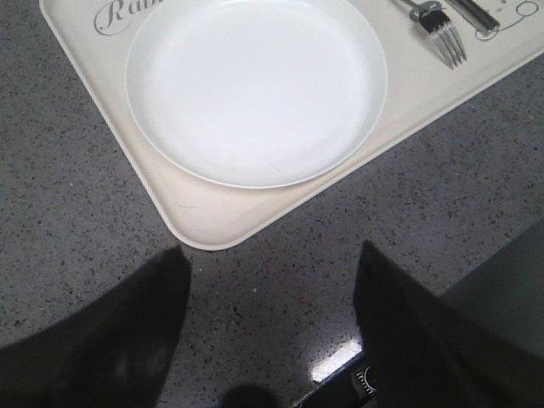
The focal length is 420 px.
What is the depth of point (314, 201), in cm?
28.2
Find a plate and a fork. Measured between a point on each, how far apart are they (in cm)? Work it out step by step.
Plate: at (256, 93), depth ≈ 31.0 cm
Fork: at (427, 13), depth ≈ 32.8 cm
Offset in the image plane ≈ 14.9 cm
Depth offset = 32.8 - 31.0 = 1.8 cm
Distance = sqrt(offset in the image plane^2 + depth offset^2) = sqrt(14.9^2 + 1.8^2) = 15.0 cm
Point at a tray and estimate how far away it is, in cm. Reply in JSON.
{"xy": [210, 217], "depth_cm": 27.5}
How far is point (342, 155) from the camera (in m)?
0.284
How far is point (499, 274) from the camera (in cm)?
26.6
